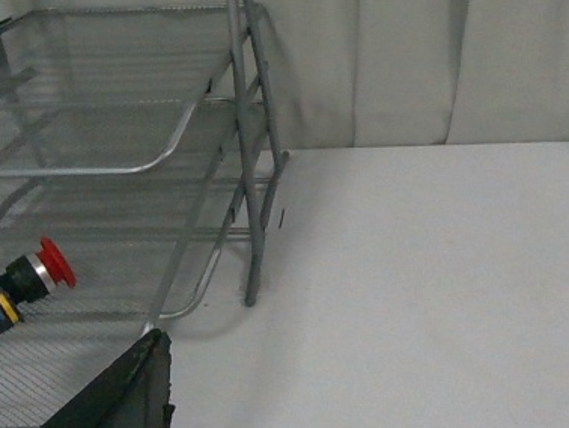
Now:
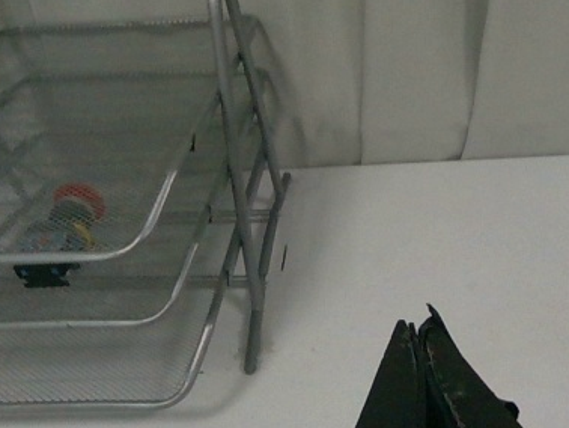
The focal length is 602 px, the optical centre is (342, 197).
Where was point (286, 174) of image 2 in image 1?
[285, 152]
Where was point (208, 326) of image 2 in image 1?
[215, 250]
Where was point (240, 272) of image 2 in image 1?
[242, 222]
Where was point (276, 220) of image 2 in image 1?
[275, 187]
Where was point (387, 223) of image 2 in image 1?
[376, 193]
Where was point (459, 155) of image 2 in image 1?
[444, 140]
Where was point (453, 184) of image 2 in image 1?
[438, 163]
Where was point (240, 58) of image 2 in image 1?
[248, 32]
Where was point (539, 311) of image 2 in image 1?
[511, 261]
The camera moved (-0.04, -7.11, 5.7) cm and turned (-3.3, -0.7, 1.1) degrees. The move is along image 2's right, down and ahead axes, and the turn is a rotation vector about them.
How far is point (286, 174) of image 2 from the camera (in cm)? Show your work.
Match in image 1: (285, 152)
Lens distortion: small
With the camera's turn undone = (285, 152) rotated by (3.3, 0.7, -1.1) degrees = (291, 118)
Parallax in y = 118 - 174 = -56 px
Pixels from centre = 118 - 197 = -79 px
Depth = (focal length · move down - pixels from centre · move ahead) / parallax = (602 · (-7.11) - (-79) · 5.7) / (-56) = (-4280.22 - (-450.3)) / (-56) = -3829.92 / (-56) = 68.4 cm
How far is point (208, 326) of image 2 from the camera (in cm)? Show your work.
Match in image 1: (215, 250)
Lens distortion: small
With the camera's turn undone = (215, 250) rotated by (3.3, 0.7, -1.1) degrees = (224, 217)
Parallax in y = 217 - 326 = -109 px
Pixels from centre = 217 - 197 = 20 px
Depth = (focal length · move down - pixels from centre · move ahead) / parallax = (602 · (-7.11) - 20 · 5.7) / (-109) = (-4280.22 - 114) / (-109) = -4394.22 / (-109) = 40.3 cm
